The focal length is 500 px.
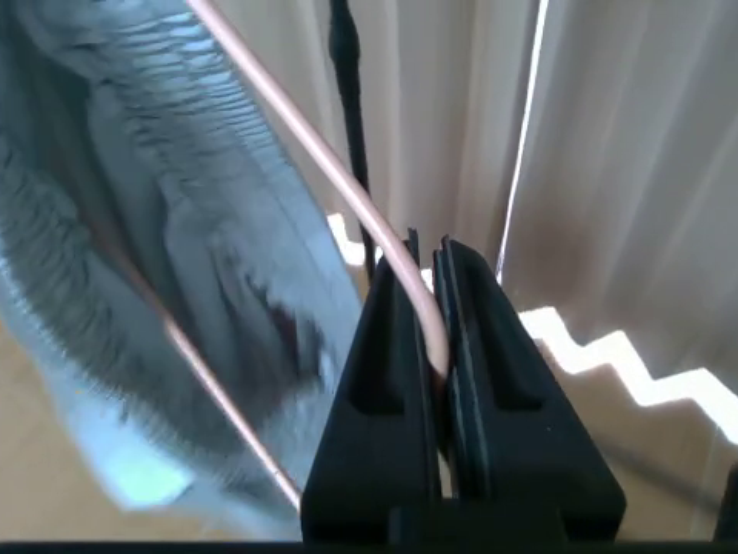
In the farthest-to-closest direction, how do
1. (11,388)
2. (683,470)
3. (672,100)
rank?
(11,388), (683,470), (672,100)

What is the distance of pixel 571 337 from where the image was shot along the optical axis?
1.082 meters

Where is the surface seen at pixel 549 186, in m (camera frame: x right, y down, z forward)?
(0.303, -0.150, 0.817)

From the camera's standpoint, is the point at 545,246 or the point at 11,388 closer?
the point at 545,246

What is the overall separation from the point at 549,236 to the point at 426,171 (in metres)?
0.258

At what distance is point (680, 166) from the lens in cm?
67.7

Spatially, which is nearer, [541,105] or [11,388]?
[541,105]

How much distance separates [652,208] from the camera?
0.756 metres

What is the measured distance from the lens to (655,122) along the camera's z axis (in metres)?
0.643

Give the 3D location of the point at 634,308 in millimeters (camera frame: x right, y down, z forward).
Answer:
(532, 63, 968)

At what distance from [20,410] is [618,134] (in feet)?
4.475

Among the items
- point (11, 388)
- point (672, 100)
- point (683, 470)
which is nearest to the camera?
point (672, 100)

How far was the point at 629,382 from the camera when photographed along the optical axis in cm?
101.4

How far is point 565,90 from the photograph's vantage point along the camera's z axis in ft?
2.181

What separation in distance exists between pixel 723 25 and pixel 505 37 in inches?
9.72

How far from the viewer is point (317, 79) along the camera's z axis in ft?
2.746

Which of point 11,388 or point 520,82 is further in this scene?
point 11,388

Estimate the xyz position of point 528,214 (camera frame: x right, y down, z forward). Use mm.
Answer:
(290, -113, 891)

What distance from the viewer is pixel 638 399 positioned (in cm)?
99.4

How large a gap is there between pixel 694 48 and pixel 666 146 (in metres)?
0.145

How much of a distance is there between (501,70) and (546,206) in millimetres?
269

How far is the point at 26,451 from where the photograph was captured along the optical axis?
1.127 m

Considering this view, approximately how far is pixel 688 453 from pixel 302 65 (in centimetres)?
101.1
